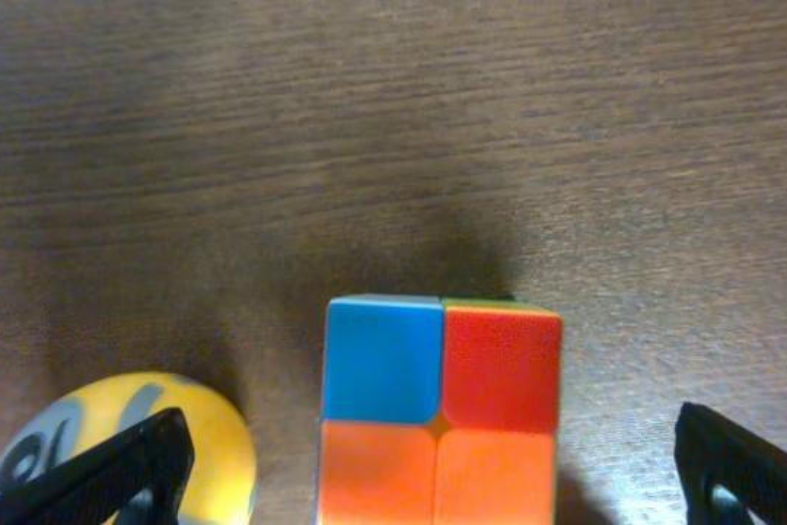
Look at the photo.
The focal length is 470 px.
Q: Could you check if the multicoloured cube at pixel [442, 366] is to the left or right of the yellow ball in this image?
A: Right
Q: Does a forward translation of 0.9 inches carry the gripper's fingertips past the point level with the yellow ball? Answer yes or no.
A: Yes
